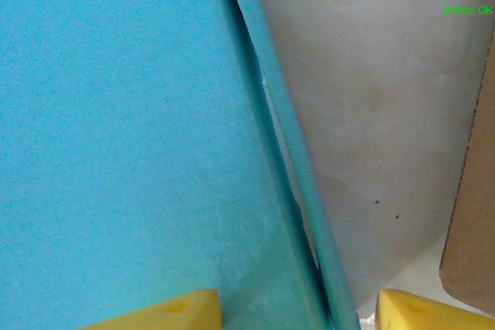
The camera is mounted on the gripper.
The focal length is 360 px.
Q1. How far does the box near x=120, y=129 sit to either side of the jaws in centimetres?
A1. left: 5.5

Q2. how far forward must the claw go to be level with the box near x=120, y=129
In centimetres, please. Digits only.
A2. 3.9

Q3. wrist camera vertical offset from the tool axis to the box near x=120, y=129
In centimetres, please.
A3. up: 3.4

